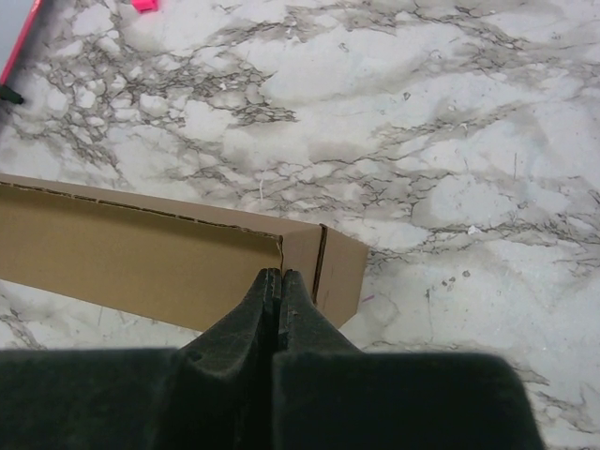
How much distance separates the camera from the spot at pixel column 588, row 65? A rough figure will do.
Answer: 33 centimeters
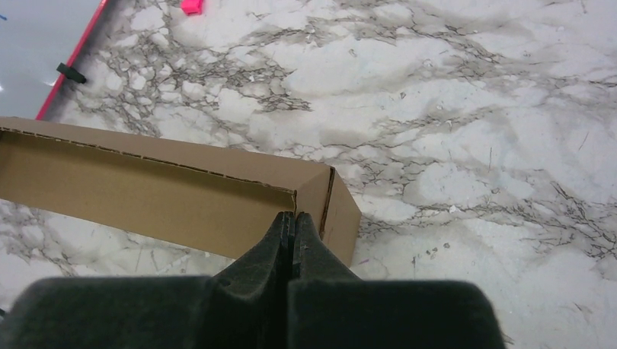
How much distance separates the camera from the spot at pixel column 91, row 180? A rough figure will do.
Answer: 22 centimeters
